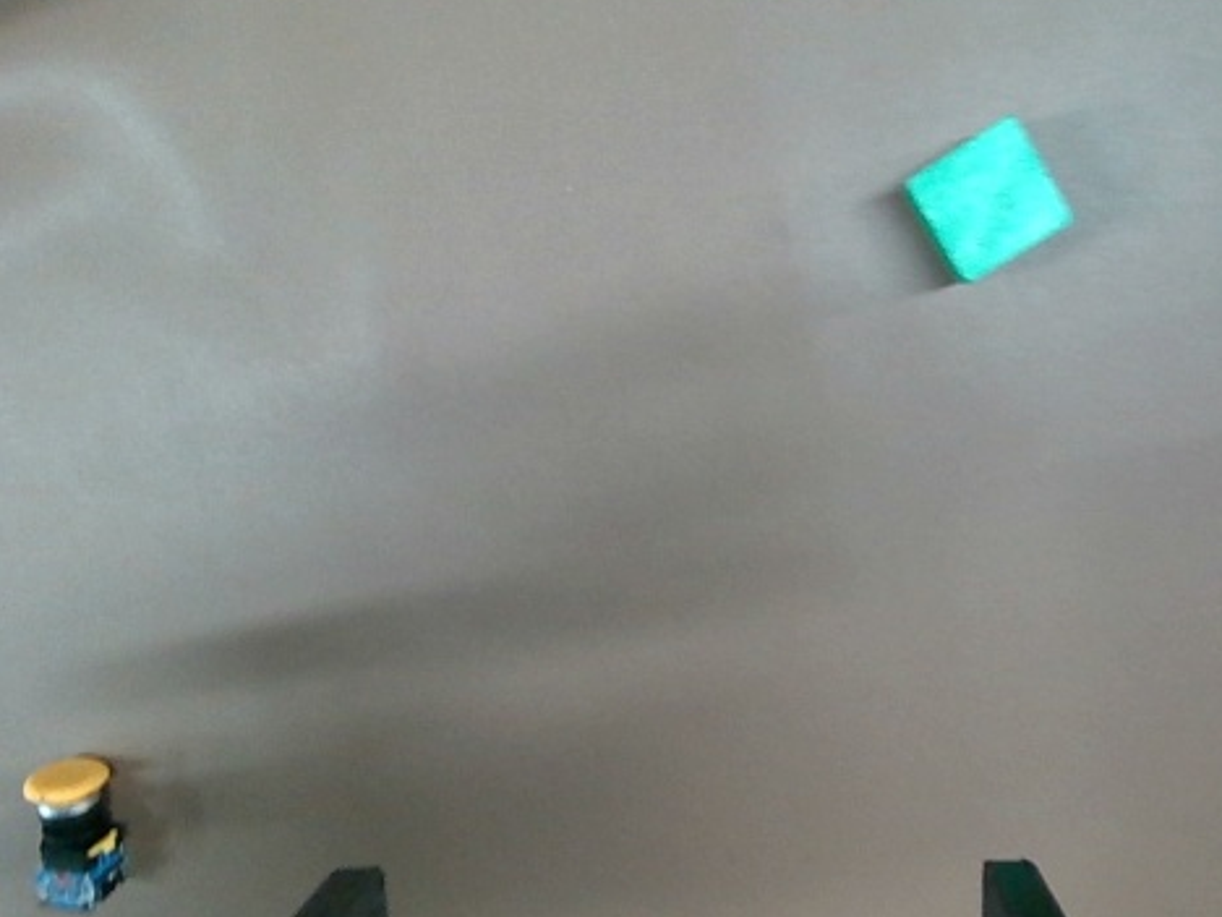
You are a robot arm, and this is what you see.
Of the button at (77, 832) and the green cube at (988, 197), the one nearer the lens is the green cube.
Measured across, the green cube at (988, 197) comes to 5.1 cm.
